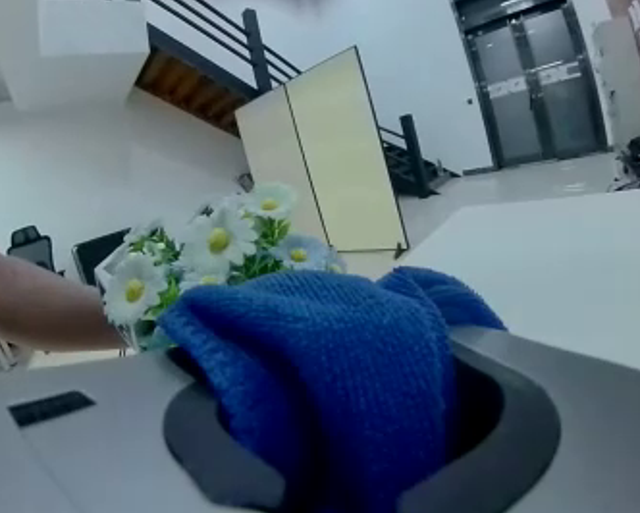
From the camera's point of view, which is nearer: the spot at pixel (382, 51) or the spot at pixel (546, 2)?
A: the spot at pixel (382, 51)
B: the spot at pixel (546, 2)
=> B: the spot at pixel (546, 2)
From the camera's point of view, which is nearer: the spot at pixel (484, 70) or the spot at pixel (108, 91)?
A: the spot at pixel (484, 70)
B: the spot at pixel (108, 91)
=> B: the spot at pixel (108, 91)
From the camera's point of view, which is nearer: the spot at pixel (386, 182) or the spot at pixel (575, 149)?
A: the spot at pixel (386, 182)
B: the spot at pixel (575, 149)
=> A: the spot at pixel (386, 182)
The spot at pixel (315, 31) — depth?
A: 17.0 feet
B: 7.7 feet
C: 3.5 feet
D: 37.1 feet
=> A: 17.0 feet
